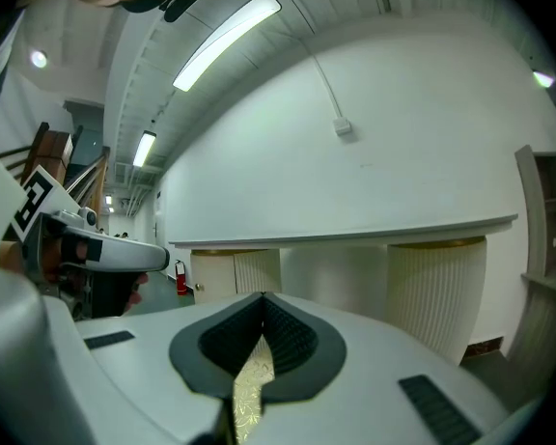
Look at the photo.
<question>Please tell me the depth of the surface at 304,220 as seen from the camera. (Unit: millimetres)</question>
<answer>841 mm</answer>
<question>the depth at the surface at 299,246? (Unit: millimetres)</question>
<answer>316 mm</answer>
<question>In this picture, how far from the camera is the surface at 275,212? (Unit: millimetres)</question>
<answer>953 mm</answer>
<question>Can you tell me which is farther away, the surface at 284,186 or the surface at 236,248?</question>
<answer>The surface at 284,186</answer>
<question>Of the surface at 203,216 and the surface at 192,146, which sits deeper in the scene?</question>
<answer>The surface at 192,146</answer>
